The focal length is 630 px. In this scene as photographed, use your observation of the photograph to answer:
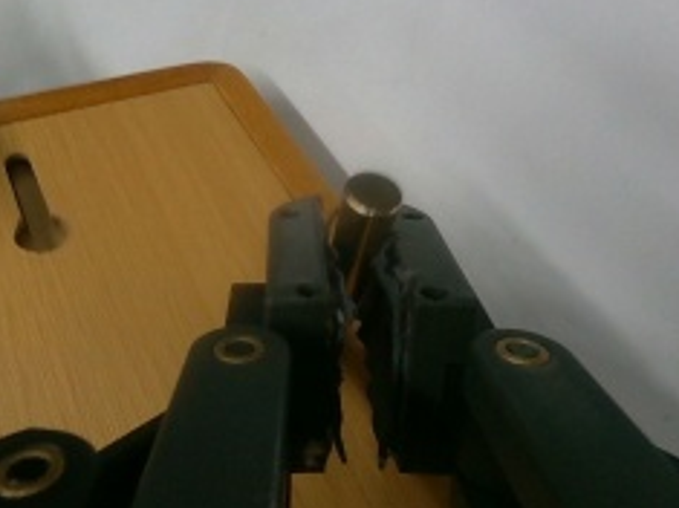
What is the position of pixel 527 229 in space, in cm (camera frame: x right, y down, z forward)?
(4.0, -0.6, 14.1)

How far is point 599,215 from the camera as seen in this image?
0.137 metres

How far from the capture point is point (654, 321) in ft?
0.417

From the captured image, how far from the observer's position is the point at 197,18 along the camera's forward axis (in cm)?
19.6

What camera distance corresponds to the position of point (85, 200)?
12.5 centimetres

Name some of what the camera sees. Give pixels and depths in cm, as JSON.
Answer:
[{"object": "small brass pin", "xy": [374, 209], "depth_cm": 8.0}]

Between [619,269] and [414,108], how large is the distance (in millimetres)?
61

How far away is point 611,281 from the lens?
0.132m

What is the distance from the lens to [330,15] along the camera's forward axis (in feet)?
0.590

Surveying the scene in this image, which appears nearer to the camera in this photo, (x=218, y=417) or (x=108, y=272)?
(x=218, y=417)

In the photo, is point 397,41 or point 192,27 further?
point 192,27

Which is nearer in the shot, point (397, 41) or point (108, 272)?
point (108, 272)

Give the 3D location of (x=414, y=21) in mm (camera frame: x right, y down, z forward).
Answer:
(20, -63, 170)

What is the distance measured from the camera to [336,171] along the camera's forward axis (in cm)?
16.0

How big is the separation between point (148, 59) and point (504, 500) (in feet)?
0.574

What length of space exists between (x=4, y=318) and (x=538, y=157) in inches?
4.53

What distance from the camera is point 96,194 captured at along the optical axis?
0.127m

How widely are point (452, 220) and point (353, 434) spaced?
0.065m
